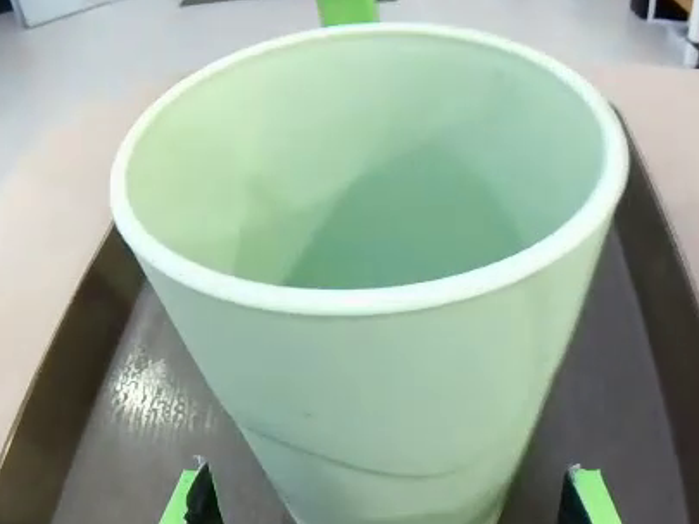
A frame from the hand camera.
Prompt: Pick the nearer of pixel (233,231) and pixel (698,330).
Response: pixel (233,231)

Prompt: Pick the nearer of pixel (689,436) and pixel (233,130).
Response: pixel (233,130)

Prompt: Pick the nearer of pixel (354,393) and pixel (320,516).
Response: pixel (354,393)

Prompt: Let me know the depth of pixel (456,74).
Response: approximately 11.8 centimetres

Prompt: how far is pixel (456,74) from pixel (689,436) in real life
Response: approximately 17.5 centimetres

